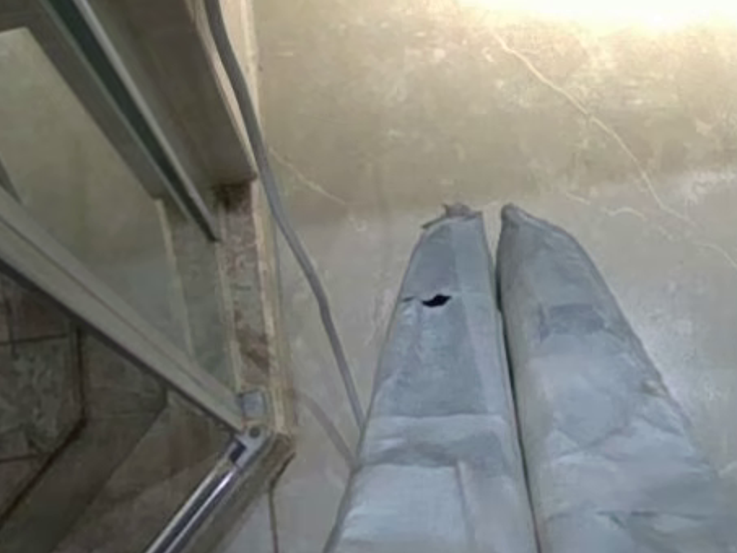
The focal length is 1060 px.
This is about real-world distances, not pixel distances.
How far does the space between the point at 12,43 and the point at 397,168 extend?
0.446 metres

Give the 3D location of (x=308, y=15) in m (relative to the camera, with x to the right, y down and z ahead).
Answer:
(-0.049, -0.195, 0.801)

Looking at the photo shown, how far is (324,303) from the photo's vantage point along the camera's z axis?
0.739 metres

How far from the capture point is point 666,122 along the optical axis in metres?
0.770

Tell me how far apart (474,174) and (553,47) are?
11.8cm

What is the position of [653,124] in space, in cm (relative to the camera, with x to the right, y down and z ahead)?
(20.5, -11.0, 77.0)

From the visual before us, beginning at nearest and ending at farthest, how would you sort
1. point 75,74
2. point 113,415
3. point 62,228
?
point 62,228
point 75,74
point 113,415

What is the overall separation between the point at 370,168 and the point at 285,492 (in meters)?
0.240

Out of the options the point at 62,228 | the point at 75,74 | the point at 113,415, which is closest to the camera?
the point at 62,228

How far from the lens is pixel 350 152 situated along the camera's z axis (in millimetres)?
773

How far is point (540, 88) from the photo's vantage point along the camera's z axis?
2.562 ft

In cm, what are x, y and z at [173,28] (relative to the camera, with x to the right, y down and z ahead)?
(-9.6, -11.8, 51.0)

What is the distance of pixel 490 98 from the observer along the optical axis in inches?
30.71

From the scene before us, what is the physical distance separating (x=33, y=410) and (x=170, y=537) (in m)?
0.131

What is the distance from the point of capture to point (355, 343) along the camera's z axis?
73.3 centimetres

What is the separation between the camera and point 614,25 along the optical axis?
2.597ft

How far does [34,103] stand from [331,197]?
418mm

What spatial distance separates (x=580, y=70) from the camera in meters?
0.783

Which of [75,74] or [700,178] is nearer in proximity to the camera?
[75,74]

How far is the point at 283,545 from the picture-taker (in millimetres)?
684

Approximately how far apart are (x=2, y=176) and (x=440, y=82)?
52.4 cm
